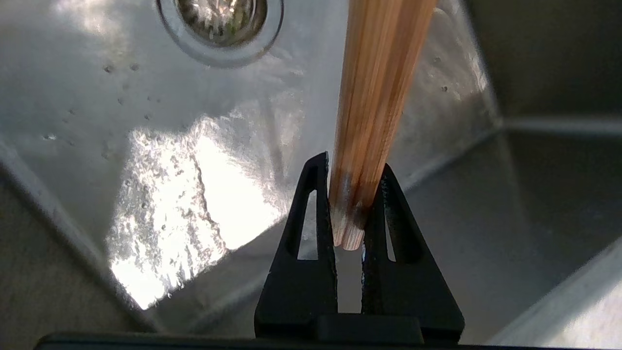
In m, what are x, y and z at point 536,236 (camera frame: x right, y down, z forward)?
(0.169, 0.044, 0.238)

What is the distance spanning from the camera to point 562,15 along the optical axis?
27.4cm

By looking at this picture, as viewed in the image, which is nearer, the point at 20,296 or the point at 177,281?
the point at 20,296

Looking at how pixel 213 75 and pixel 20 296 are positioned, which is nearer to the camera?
pixel 20 296

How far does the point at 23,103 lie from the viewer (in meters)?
0.26

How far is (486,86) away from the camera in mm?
371

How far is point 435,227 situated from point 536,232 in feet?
0.26

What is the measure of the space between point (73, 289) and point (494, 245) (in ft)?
1.11

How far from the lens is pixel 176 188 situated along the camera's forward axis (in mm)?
302

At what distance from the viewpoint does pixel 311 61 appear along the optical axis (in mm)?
325

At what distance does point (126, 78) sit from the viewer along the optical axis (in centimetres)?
27.6

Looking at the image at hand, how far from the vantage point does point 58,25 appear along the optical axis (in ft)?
0.84

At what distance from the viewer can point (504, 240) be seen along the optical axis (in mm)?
249

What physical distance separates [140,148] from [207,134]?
2.38 inches

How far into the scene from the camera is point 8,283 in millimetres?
206

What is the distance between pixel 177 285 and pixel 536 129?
407 millimetres

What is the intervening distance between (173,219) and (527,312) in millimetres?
291

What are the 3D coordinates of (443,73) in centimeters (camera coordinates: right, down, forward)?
(15.4, -12.5, 37.3)

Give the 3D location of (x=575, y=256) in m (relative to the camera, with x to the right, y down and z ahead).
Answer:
(0.171, 0.051, 0.206)

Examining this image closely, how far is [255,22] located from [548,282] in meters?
0.32

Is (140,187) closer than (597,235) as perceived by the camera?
No
